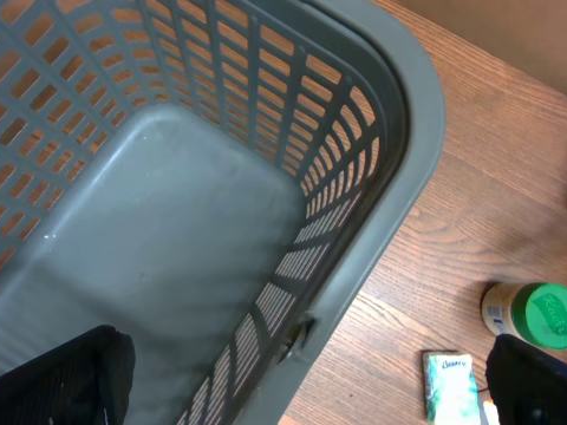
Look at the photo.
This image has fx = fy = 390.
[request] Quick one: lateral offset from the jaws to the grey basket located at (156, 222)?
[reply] 164 mm to the left
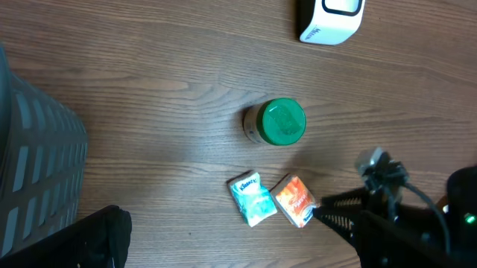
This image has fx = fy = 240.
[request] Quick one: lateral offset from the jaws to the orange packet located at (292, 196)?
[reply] 86 mm to the right
